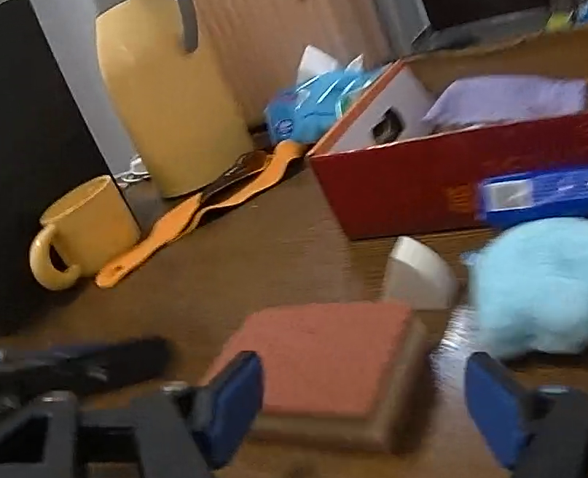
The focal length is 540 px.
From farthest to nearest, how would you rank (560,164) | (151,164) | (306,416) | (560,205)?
1. (151,164)
2. (560,164)
3. (560,205)
4. (306,416)

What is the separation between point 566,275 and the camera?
0.22 meters

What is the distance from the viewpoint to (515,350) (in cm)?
22.4

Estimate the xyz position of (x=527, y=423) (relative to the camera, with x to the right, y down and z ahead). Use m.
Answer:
(0.039, 0.032, 0.083)

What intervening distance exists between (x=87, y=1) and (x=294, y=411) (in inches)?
148.37

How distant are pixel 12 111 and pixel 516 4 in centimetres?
464.8

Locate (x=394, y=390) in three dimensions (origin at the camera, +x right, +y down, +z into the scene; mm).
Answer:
(42, 66, 225)

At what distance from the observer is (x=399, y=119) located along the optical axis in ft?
1.54

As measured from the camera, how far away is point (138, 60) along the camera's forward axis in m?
0.59

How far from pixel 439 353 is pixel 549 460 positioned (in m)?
0.20

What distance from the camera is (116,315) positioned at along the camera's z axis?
1.501 feet

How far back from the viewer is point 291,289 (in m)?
0.38

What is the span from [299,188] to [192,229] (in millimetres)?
118

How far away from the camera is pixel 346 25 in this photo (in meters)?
0.66

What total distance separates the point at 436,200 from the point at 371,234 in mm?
61

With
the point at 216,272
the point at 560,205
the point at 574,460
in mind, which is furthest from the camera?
the point at 216,272

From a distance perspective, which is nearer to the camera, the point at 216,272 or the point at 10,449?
the point at 10,449

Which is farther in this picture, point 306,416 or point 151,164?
point 151,164

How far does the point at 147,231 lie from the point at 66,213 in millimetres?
103

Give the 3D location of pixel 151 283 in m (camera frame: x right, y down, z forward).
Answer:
(-0.130, 0.040, 0.484)

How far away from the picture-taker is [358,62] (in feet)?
1.91

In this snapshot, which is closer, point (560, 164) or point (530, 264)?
point (530, 264)

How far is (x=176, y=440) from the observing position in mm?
79
